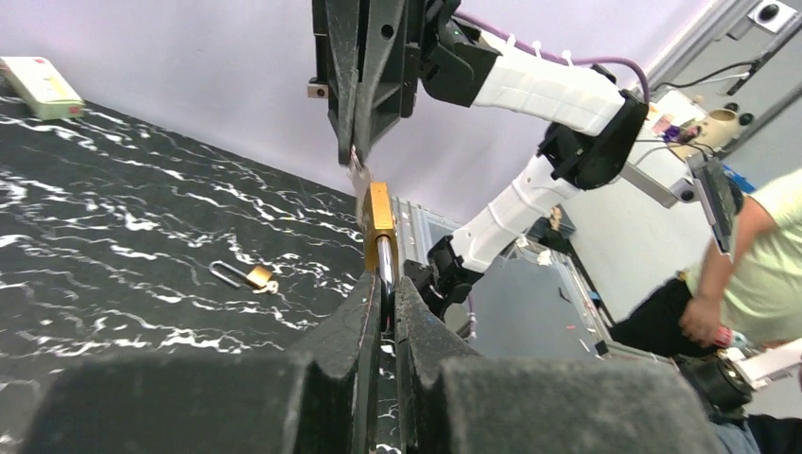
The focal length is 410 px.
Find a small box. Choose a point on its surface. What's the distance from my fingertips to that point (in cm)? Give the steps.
Where the fingertips would meet: at (387, 279), depth ≈ 14.9 cm
Small box: at (37, 82), depth ≈ 61.0 cm
Forward = object depth - fingertip depth = 61.0 - 14.9 = 46.1 cm
Right of the fingertips ≈ -53.5 cm
Down from the fingertips ≈ -24.1 cm
Distance = √(forward² + right² + down²) = √(46.1² + (-53.5)² + (-24.1)²) = 74.6 cm
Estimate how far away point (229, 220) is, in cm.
65.4
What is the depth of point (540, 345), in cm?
82.6
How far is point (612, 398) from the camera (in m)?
0.032
